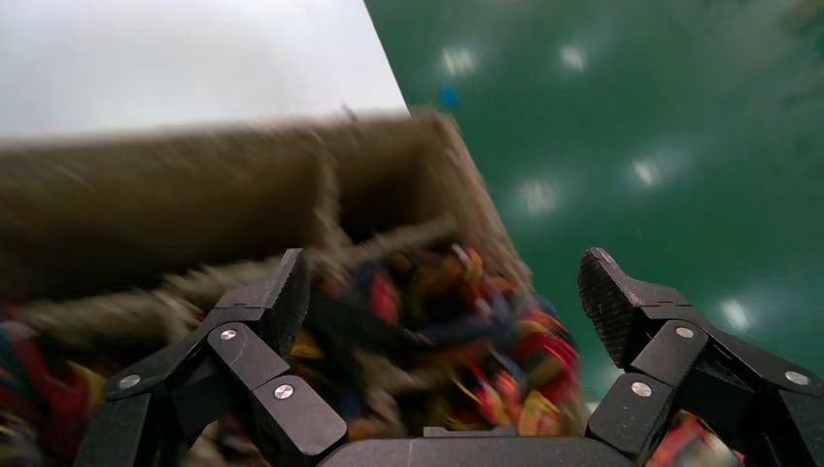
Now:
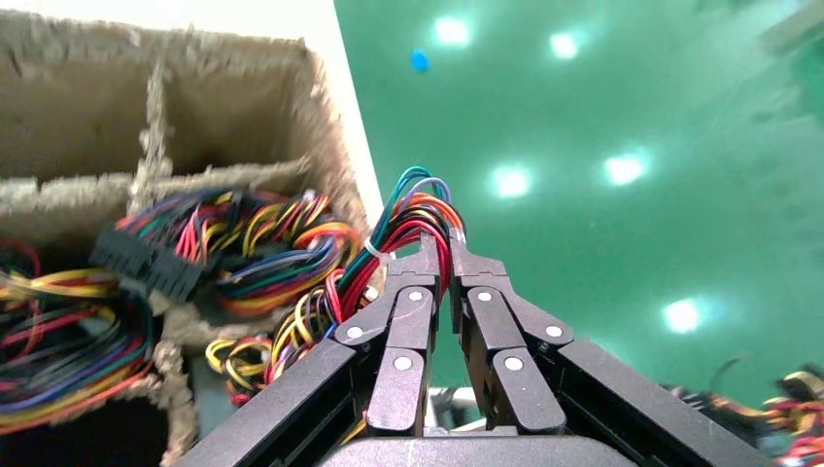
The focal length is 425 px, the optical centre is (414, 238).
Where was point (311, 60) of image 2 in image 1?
[442, 129]
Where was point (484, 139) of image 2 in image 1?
[517, 161]
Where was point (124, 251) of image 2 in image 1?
[340, 317]
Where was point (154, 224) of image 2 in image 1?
[359, 293]
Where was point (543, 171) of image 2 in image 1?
[579, 184]
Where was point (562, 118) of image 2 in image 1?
[588, 129]
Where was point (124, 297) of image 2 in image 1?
[334, 356]
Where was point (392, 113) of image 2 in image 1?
hidden
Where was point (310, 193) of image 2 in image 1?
[455, 245]
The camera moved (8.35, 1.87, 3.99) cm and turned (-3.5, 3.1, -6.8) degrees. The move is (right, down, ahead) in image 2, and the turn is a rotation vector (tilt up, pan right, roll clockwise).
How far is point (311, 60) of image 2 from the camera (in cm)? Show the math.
In image 1: (442, 129)
Lens distortion: small
Without the rotation = (442, 129) rotated by (3.5, -3.1, 6.8) degrees = (434, 104)
Shift in x = 434 - 311 = 123 px
Pixels from centre = 434 - 414 = 20 px
Depth = (focal length * move right - pixels from centre * move ahead) / shift = (425 * 8.35 - 20 * 3.99) / 123 = (3548.75 - 79.8) / 123 = 3468.95 / 123 = 28.2 cm
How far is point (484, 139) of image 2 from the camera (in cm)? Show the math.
In image 1: (517, 161)
Lens distortion: small
Without the rotation = (517, 161) rotated by (3.5, -3.1, 6.8) degrees = (504, 146)
Shift in x = 504 - 484 = 20 px
Pixels from centre = 504 - 414 = 90 px
Depth = (focal length * move right - pixels from centre * move ahead) / shift = (425 * 8.35 - 90 * 3.99) / 20 = (3548.75 - 359.1) / 20 = 3189.65 / 20 = 159.5 cm
